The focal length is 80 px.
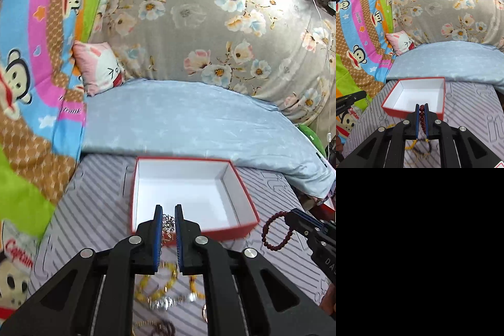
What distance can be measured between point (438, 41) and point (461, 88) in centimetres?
90.9

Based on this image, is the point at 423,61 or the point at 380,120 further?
the point at 423,61

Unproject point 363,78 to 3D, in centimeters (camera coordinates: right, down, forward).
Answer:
(-40.1, -4.7, 47.0)

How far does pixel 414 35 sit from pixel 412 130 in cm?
122.7

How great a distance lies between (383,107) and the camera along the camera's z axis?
269 mm

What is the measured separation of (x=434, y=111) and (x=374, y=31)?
2.866ft

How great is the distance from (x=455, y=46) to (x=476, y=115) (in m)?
0.82

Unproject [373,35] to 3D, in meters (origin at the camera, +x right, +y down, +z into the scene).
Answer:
(-0.465, -0.492, 0.591)

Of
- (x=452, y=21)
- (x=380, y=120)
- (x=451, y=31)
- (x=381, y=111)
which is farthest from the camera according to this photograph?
(x=451, y=31)

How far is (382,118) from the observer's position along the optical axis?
0.31 meters

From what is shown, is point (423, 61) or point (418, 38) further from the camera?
point (418, 38)

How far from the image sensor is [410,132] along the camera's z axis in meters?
0.06

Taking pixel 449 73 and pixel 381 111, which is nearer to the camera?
pixel 381 111

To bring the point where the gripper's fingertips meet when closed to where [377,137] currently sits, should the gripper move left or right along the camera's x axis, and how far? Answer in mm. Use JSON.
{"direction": "left", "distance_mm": 39}

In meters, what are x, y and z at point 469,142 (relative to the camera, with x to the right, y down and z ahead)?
(0.041, 0.048, 0.044)

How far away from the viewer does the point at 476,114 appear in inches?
8.62

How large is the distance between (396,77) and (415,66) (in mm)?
157

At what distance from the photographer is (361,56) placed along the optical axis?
0.49 metres

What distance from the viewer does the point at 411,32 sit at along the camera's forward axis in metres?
1.00

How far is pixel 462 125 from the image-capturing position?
20.9cm

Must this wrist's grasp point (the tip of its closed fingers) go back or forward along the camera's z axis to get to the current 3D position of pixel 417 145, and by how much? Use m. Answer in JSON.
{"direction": "forward", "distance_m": 0.068}

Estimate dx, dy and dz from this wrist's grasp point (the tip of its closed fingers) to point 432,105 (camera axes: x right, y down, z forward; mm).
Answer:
(45, 44, 182)

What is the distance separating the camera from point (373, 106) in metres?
0.37

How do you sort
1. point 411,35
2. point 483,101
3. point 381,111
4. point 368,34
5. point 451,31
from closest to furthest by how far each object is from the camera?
point 483,101 < point 381,111 < point 368,34 < point 451,31 < point 411,35

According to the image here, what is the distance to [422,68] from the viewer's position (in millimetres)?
507

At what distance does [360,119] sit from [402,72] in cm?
39.7

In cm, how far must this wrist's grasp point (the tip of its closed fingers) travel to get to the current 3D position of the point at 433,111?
17.5
